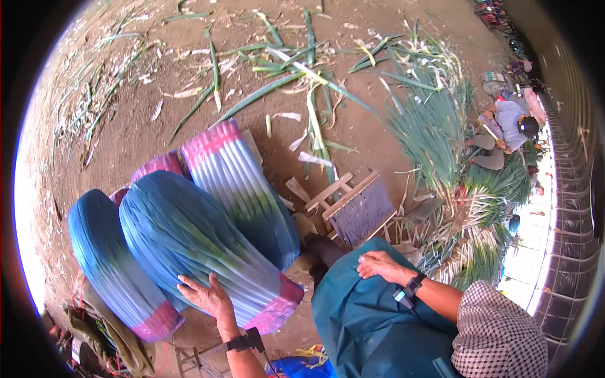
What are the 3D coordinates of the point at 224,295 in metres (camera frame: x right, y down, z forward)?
(-0.219, 0.254, 0.407)

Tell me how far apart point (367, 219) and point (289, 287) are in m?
0.448

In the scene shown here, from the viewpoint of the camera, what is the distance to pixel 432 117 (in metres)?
1.105

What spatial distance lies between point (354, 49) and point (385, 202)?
102.5cm

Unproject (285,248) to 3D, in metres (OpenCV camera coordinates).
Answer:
(-0.102, 0.211, 0.738)

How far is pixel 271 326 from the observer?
576mm

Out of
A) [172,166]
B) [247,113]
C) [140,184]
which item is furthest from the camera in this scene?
[247,113]

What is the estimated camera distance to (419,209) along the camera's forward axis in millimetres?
1225

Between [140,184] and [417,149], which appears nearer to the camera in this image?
[140,184]

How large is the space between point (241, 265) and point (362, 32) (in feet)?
5.402

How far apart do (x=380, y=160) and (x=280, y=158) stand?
618 millimetres

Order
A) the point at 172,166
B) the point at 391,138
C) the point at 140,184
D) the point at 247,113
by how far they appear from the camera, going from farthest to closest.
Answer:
the point at 391,138 → the point at 247,113 → the point at 172,166 → the point at 140,184

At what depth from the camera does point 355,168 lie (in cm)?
106.6

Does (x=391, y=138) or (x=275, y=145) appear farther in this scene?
(x=391, y=138)

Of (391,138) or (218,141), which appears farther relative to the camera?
(391,138)

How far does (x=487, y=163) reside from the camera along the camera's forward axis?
4.261ft

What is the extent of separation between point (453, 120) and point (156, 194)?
1746mm

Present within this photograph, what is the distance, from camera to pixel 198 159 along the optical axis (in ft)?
2.118

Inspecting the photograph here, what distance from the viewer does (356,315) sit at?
0.444 meters

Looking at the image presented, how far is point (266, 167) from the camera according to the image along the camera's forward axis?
915 millimetres

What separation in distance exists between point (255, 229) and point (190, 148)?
0.414 meters

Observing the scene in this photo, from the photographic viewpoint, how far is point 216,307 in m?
0.373

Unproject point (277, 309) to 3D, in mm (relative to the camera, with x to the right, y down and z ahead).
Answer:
(-115, 389, 573)
